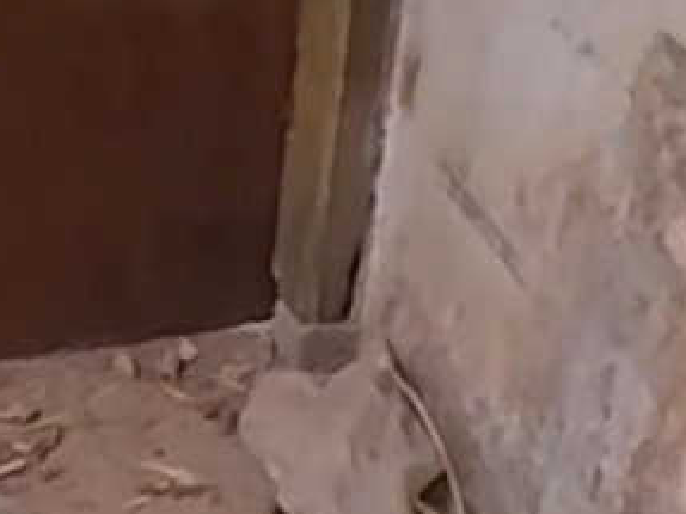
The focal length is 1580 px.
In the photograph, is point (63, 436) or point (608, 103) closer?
point (608, 103)

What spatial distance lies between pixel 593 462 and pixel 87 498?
487 millimetres

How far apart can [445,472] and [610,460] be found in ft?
0.95

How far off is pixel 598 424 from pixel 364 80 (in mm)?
483

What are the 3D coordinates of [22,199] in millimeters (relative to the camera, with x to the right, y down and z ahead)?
(-314, -56, 1544)

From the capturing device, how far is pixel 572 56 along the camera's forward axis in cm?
124.8

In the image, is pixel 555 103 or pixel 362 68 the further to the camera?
pixel 362 68

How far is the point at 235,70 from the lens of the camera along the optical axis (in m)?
1.57

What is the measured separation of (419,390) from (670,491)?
42.9 centimetres

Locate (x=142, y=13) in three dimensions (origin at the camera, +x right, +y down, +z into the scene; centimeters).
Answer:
(-18.9, -22.9, 149.1)

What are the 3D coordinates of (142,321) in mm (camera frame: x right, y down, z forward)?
(-212, 68, 1662)

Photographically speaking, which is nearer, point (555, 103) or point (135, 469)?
point (555, 103)

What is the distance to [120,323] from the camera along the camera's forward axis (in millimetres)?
1656

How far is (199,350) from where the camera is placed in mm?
1673

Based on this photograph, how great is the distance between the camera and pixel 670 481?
46.05 inches

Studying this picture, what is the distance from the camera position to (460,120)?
1.44m

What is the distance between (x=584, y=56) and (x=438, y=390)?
0.42 metres

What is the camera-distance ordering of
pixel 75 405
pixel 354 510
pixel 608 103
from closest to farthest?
pixel 608 103 → pixel 354 510 → pixel 75 405

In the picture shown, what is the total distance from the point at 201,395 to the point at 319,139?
0.29 metres

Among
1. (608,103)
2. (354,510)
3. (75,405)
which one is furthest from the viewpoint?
(75,405)

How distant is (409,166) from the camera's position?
1.56m

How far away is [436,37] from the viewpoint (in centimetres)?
147.8

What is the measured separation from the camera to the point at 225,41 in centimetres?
154.5
